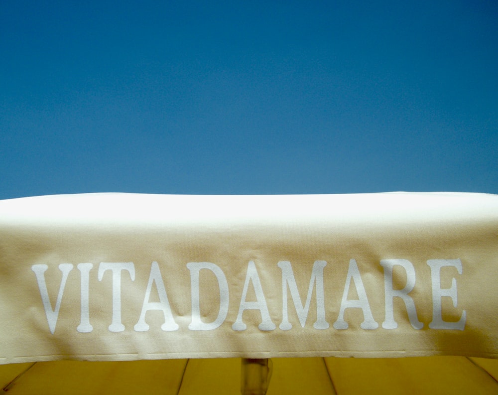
how long is the thing, the letter v
Round it.

Lengthwise, the letter v comes in at around 4 inches.

With the gripper opened to 5.9 inches, will the letter m fit between the fingers?

Yes

Distance of the letter m from the lens? Round it.

The distance between the lens and the letter m is 25 inches.

Which thing is bigger actually, the word vitadamare or the letter i?

Between the word vitadamare and the letter i, the one that would be longer end to end is the word vitadamare.

i need the depth for the letter v
Round it.

The distance between the lens and the letter v is 24 inches.

Please tell me how long the letter m is. Round it.

The estimated length of the letter m is 4 inches.

How long would the letter a near (355, 303) be if I held it up to a ruler? Round it.

End to end, the letter a near (355, 303) spans about 4 inches.

